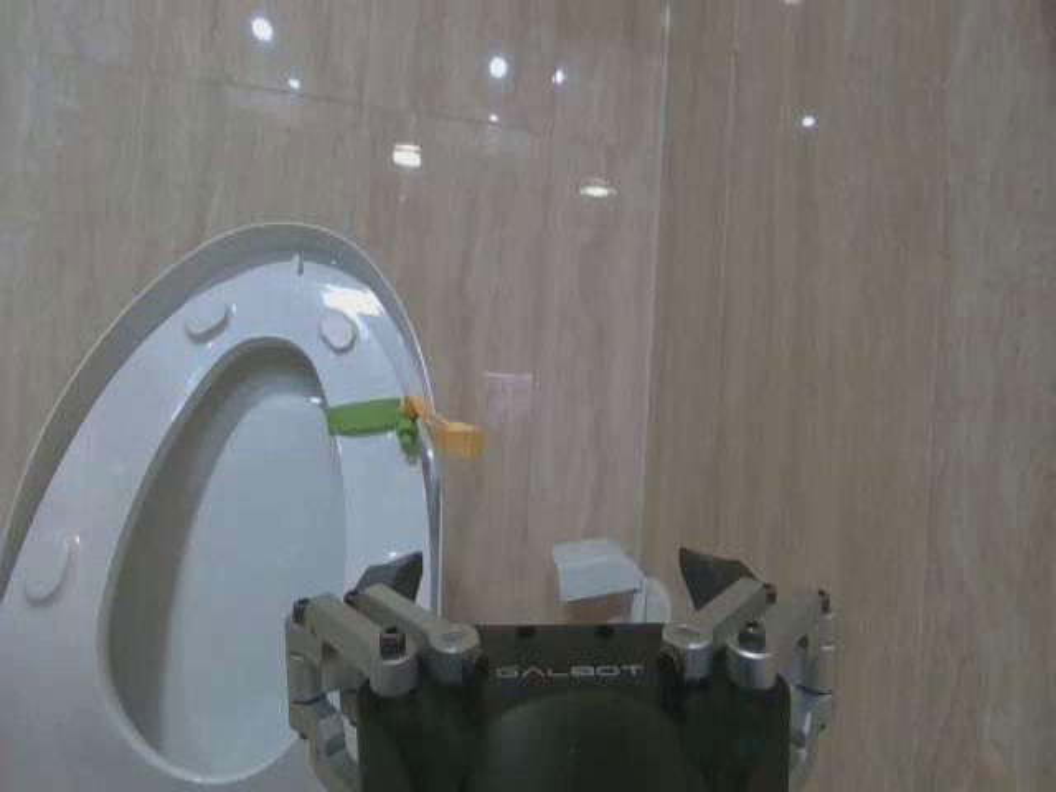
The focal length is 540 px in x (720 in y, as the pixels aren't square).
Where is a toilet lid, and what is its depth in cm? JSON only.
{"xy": [276, 320], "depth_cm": 54.6}
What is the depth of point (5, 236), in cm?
76.8
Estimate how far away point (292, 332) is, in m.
0.542
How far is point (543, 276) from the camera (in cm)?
83.2
